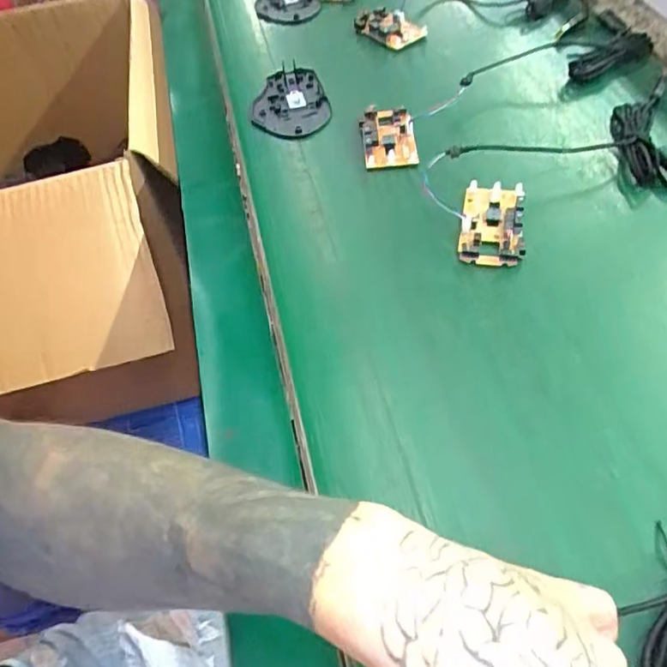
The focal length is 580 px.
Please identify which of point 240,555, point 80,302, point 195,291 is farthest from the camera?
point 80,302

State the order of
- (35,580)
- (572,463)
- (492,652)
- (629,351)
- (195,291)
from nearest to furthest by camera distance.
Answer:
(492,652) < (35,580) < (572,463) < (629,351) < (195,291)

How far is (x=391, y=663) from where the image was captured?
0.628 feet

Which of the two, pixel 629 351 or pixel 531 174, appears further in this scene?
pixel 531 174

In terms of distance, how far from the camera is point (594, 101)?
1.831ft

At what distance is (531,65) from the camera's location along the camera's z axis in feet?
1.887

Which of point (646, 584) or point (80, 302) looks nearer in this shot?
point (646, 584)

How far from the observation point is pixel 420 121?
513mm

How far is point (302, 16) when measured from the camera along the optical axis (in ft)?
2.302

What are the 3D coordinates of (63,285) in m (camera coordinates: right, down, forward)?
(-0.250, -0.045, 0.541)

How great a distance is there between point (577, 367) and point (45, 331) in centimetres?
47.0

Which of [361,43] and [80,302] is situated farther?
[361,43]

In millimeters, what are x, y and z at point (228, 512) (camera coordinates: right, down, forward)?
(-42, 71, 233)

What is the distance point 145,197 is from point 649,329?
0.450 metres

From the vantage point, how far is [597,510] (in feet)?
1.035

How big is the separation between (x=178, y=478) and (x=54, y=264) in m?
0.360

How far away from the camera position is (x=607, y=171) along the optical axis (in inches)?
19.16

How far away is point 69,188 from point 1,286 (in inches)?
4.53

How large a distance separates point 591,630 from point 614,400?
0.171m

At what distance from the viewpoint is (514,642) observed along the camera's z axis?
0.195 metres

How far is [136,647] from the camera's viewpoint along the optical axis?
42.4cm

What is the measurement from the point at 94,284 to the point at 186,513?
36.1cm

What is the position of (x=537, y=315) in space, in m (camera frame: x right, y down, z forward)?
(0.138, -0.012, 0.395)
